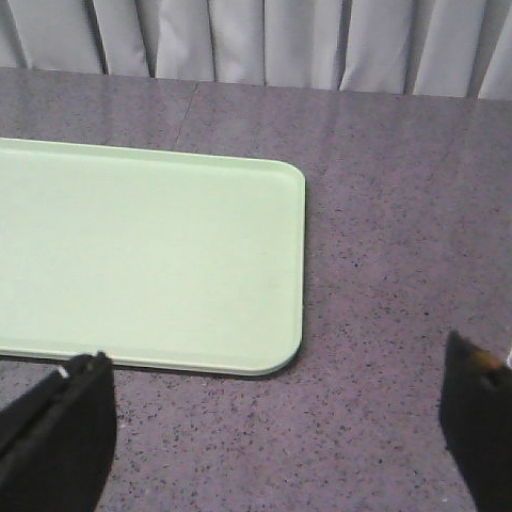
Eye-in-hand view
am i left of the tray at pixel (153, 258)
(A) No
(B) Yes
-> A
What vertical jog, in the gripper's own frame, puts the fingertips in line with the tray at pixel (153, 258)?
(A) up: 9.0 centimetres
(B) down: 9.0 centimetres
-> B
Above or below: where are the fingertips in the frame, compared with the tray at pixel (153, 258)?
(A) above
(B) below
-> B
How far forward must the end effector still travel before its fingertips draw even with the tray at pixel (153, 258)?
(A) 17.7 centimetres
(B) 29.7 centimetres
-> B
